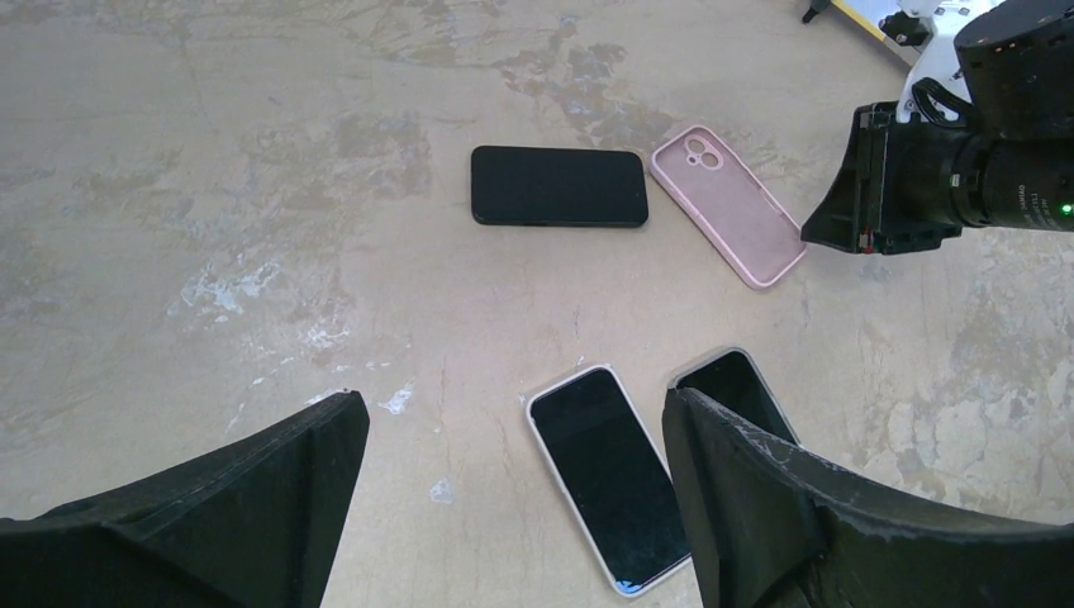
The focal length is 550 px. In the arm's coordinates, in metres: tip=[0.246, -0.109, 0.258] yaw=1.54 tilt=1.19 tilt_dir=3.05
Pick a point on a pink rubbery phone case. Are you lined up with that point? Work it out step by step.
Pink rubbery phone case: at (717, 190)
Spot straight below the gripper: (476, 466)
Offset right in the image ≈ 0.203 m
Offset up in the image ≈ 0.239 m
Image right, in the arm's axes = (cos(yaw), sin(yaw)) = (cos(1.54), sin(1.54)) = (0.031, 1.000)
Image up, in the arm's axes = (-sin(yaw), cos(yaw)) = (-1.000, 0.031)
Move = offset right * image right + offset up * image up = 0.203 * (0.031, 1.000) + 0.239 * (-1.000, 0.031) = (-0.233, 0.210) m
New position = tip + move = (0.246, -0.109) + (-0.233, 0.210) = (0.013, 0.101) m
Length of the move = sqrt((-0.233)^2 + 0.210^2) = 0.314 m
Lined up (within 0.02 m)? 0.314 >= 0.02, so no
